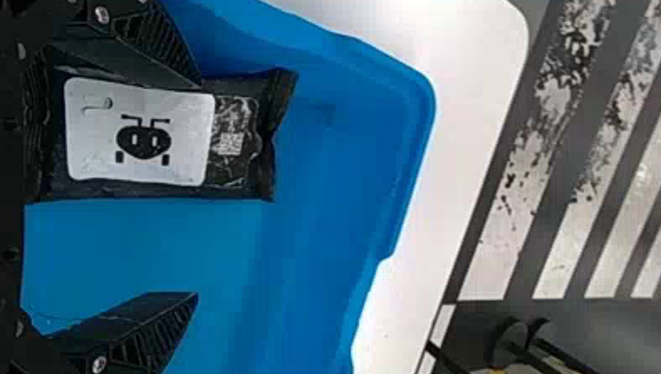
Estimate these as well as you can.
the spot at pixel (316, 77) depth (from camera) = 22.0 centimetres
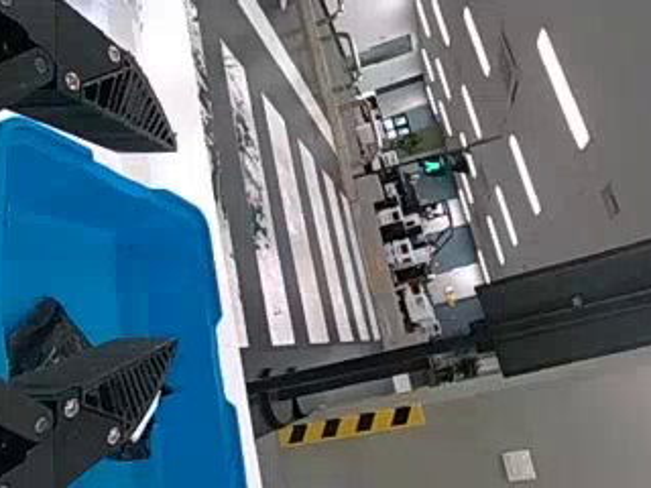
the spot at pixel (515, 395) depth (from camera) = 210.8 centimetres
